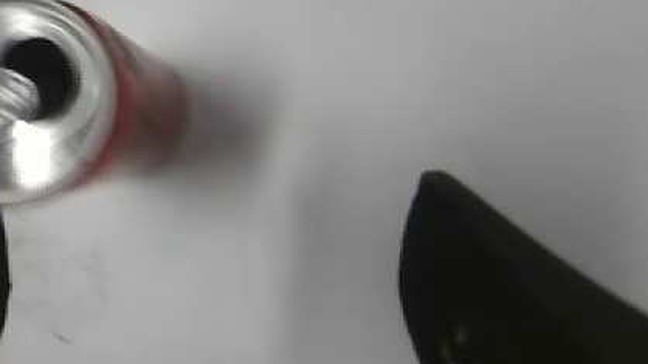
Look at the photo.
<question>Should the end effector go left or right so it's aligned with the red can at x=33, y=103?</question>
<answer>Left.</answer>
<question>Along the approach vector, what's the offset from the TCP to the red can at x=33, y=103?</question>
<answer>0.084m.</answer>
